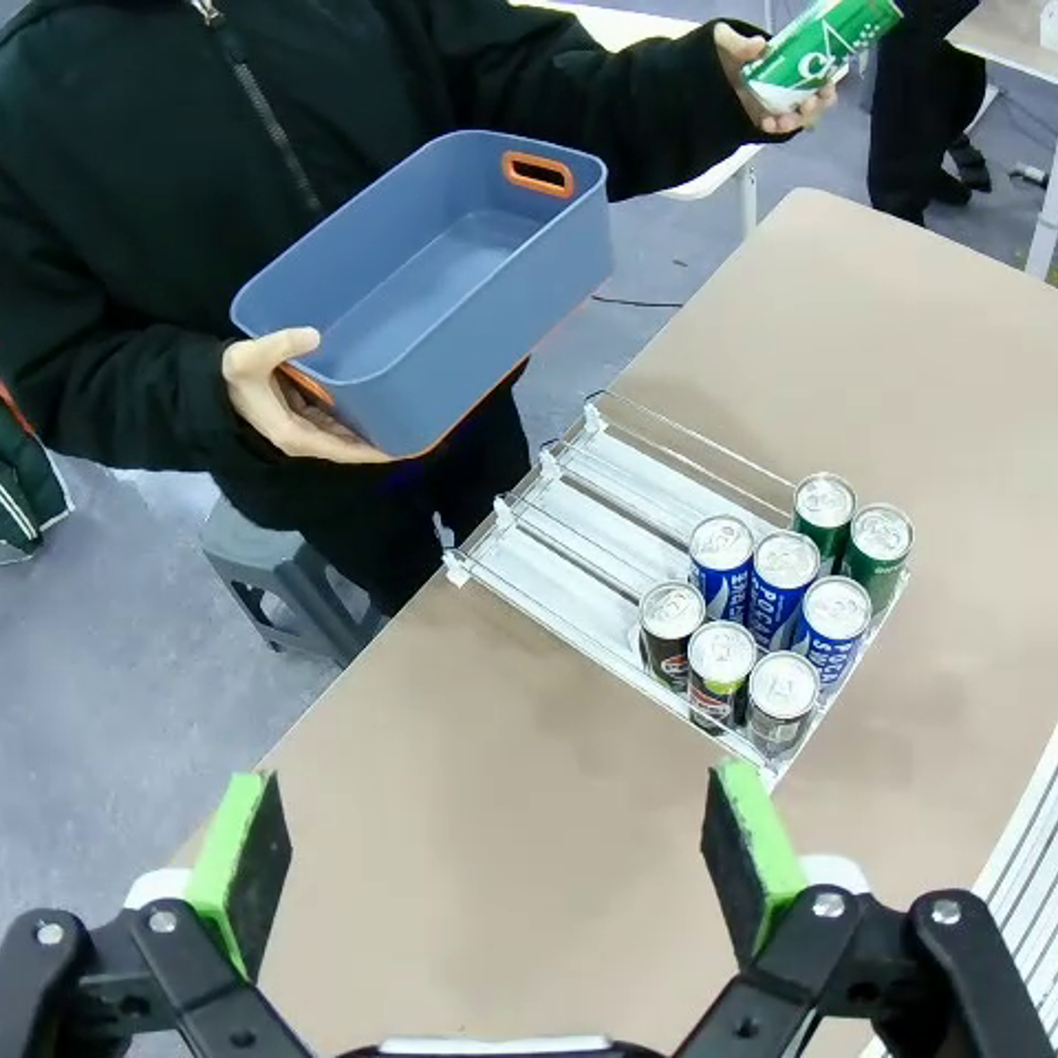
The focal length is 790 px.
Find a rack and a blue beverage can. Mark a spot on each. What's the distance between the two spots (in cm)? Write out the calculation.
Rack: pixel (605, 516), depth: about 79.6 cm
Blue beverage can: pixel (721, 541), depth: about 60.0 cm
Offset across the image: about 6.9 cm
Depth offset = 79.6 - 60.0 = 19.6 cm
Distance = sqrt(offset across the image^2 + depth offset^2) = sqrt(6.9^2 + 19.6^2) = 20.8 cm
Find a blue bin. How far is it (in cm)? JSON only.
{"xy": [437, 276], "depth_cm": 68.0}
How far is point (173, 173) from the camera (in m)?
0.57
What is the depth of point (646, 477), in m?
0.81
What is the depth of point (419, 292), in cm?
67.4
